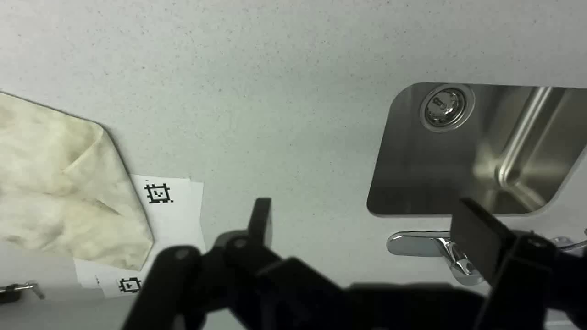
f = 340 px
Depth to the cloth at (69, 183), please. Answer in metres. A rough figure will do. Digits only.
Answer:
0.52
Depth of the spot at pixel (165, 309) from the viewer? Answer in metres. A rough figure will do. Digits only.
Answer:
0.08
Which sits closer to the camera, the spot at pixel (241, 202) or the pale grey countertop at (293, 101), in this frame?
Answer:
pale grey countertop at (293, 101)
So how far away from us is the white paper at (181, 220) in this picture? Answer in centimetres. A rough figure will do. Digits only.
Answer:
60
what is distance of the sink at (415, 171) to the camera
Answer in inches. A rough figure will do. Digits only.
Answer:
31
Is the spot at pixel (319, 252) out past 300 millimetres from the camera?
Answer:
yes
